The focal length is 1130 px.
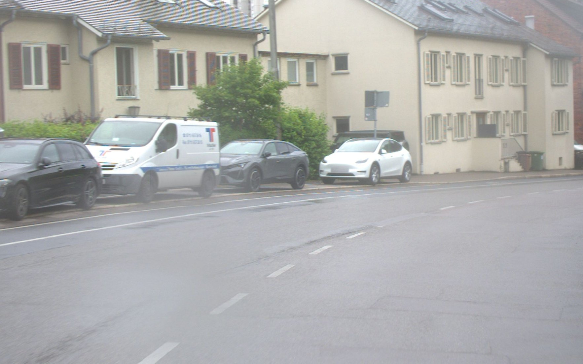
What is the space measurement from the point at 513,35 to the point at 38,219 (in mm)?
41146

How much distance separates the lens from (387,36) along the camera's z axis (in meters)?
50.7

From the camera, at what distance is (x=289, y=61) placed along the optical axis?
49.0m

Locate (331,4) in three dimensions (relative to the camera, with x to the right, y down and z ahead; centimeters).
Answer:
(185, -813, 5206)

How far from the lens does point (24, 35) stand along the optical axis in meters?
35.5

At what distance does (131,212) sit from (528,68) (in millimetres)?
41011

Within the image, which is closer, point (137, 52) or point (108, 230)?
point (108, 230)

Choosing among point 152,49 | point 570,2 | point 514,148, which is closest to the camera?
point 152,49

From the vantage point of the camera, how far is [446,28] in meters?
50.9

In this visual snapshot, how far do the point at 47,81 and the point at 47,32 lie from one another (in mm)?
1574

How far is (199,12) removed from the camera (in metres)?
44.3

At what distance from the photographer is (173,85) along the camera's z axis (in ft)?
137

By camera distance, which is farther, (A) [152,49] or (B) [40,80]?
(A) [152,49]

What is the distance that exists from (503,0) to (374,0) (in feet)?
81.3

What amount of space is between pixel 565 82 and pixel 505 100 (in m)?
5.73

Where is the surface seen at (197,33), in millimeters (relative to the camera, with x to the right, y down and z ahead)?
(-3578, -5620, 43173)

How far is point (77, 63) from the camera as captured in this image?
3761cm

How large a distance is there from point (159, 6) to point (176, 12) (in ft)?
2.43

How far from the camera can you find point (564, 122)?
61.9 m

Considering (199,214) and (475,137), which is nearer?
(199,214)

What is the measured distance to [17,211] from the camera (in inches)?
786

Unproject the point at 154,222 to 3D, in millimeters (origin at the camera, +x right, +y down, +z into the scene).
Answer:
(-2577, 753, 21266)

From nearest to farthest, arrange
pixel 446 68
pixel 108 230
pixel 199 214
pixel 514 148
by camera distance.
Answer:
pixel 108 230, pixel 199 214, pixel 446 68, pixel 514 148
